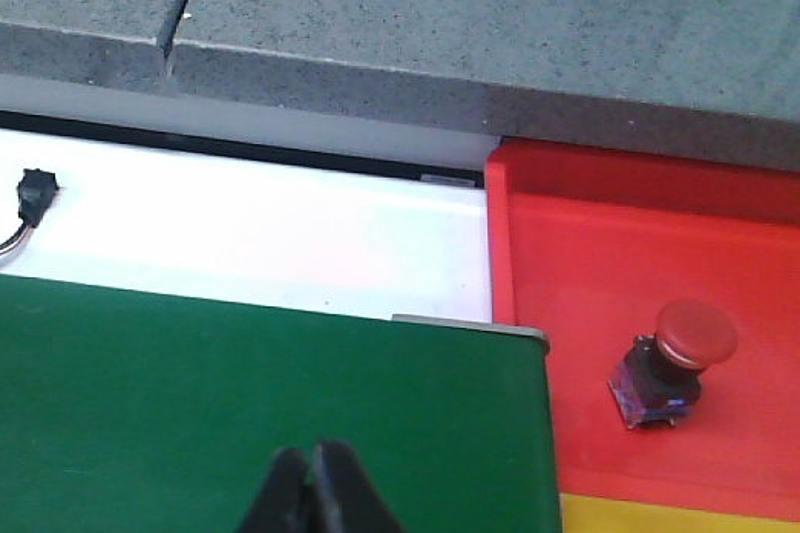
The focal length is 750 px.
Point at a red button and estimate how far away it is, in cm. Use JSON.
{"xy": [696, 333], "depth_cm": 37.1}
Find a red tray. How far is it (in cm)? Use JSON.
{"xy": [604, 236], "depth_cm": 51.2}
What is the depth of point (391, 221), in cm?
51.1
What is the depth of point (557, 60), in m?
0.472
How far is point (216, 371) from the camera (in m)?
0.353
